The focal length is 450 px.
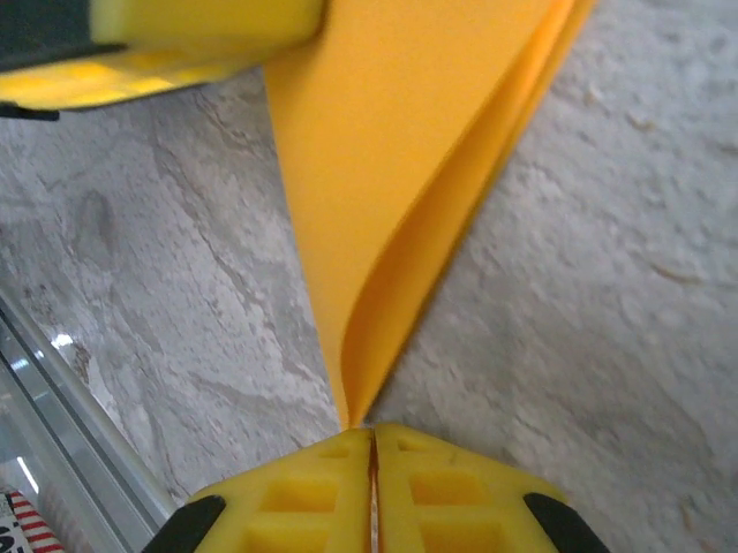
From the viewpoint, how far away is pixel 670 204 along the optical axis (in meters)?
0.060

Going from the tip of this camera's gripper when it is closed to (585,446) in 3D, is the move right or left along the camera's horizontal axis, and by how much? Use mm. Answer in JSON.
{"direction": "right", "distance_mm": 33}

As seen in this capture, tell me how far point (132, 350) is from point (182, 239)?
5.6 cm

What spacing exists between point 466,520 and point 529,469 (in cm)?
2.3

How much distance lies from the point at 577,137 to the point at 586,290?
0.023m

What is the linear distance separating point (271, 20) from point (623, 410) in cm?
8.6

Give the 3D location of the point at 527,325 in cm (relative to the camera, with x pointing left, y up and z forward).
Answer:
(-2.6, -0.8, 7.4)

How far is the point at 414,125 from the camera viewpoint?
0.252 feet

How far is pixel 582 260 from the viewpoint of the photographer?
0.067 m

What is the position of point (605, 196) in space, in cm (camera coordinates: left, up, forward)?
(-3.4, 1.2, 6.4)

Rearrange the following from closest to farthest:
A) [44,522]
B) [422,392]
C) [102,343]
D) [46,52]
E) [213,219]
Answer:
[46,52] → [422,392] → [213,219] → [102,343] → [44,522]

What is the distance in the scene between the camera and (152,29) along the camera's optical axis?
0.215ft

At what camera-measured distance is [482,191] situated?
0.074 m

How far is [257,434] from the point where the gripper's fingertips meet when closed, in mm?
43

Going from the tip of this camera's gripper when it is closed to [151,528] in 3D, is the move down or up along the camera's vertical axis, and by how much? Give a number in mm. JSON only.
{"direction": "down", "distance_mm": 59}

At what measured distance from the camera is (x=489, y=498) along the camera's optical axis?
2.53 inches

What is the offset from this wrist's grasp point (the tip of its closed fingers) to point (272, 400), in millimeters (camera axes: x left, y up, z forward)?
(26, 4, 22)

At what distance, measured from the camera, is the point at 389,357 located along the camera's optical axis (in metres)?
0.088

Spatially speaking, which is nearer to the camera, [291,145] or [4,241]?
[291,145]

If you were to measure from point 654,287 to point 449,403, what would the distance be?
4.0cm

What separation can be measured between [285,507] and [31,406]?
0.248m

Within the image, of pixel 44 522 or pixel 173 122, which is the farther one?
pixel 44 522

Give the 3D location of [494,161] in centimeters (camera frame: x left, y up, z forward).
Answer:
(-2.0, 1.8, 7.1)

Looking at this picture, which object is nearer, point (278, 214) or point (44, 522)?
point (278, 214)

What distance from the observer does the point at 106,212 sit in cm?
15.7

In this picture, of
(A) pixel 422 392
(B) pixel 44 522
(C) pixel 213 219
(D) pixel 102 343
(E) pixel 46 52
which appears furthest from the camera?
(B) pixel 44 522

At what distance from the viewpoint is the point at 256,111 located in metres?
0.105
